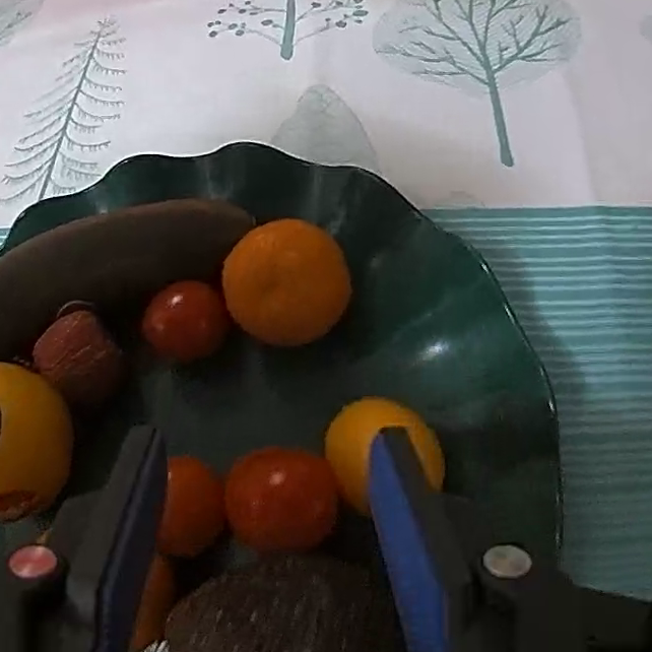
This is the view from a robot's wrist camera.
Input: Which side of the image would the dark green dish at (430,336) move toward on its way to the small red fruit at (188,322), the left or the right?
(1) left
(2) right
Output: 1
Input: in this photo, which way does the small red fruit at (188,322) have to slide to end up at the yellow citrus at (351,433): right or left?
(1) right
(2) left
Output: 1
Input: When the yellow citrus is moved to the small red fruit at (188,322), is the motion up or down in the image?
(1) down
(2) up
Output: 2
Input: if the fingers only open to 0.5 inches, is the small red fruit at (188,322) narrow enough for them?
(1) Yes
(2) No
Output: 2
